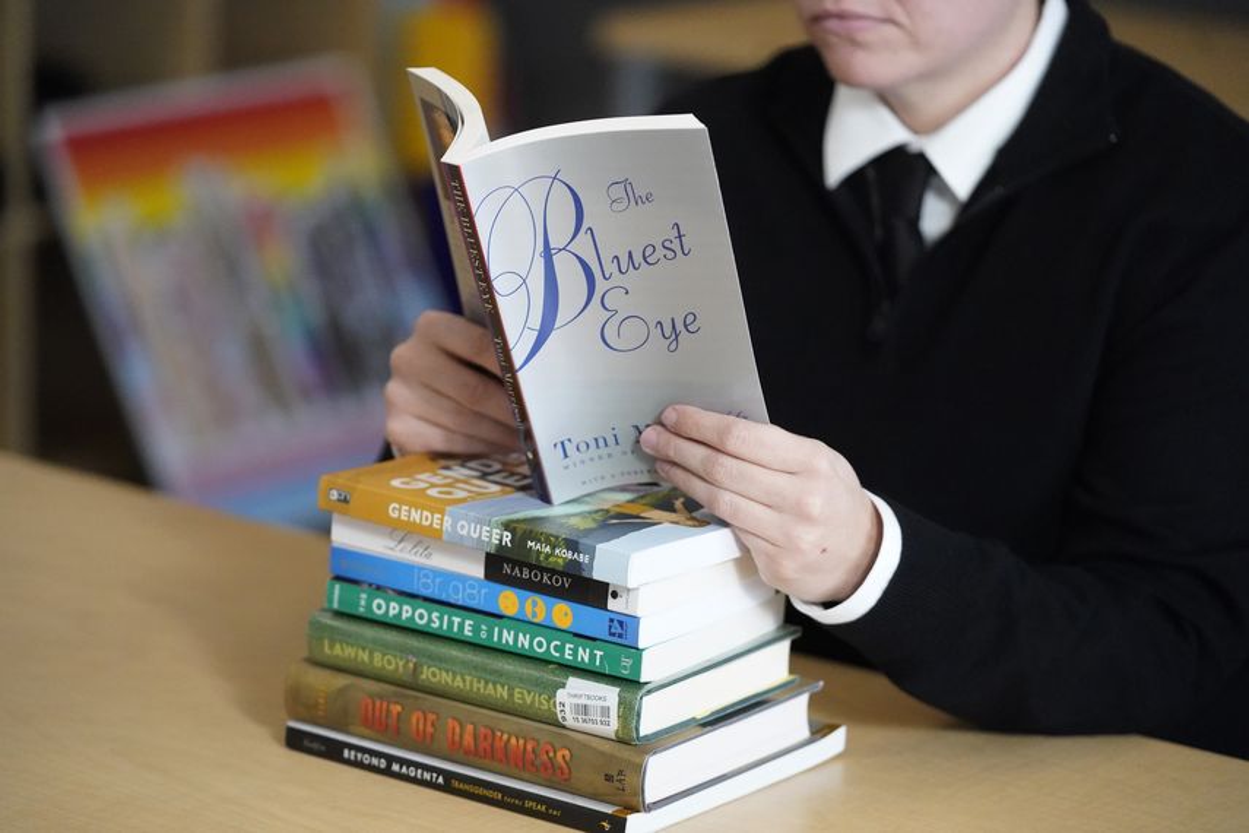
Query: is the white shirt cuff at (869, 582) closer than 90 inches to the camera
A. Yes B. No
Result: A
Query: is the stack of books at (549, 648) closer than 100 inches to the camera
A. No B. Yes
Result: B
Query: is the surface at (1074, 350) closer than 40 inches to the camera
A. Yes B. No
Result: B
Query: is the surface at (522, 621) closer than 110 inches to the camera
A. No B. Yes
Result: B
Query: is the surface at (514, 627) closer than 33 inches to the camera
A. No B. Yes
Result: A
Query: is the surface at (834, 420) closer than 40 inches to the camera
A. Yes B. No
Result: B
